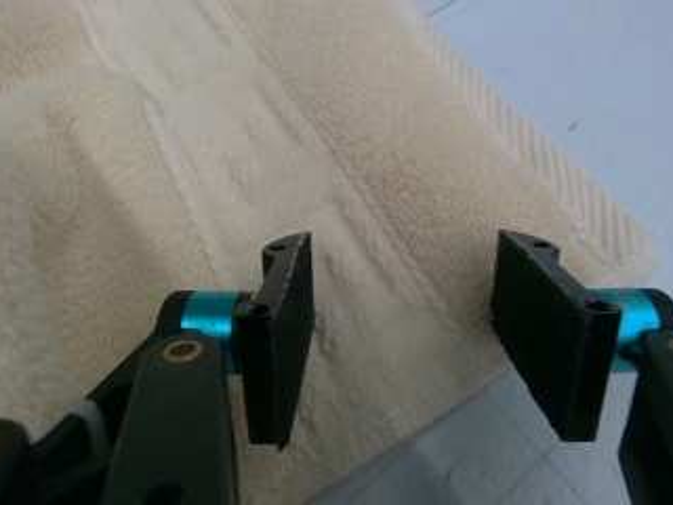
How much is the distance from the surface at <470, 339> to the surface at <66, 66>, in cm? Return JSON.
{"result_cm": 13.8}
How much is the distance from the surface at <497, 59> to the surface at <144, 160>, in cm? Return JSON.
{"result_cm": 10.6}
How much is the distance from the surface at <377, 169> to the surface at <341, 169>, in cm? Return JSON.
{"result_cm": 0.9}
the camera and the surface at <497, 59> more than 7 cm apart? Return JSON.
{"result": true}
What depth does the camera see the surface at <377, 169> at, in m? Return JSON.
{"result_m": 0.107}
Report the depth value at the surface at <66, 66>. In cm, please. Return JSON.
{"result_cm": 13.9}
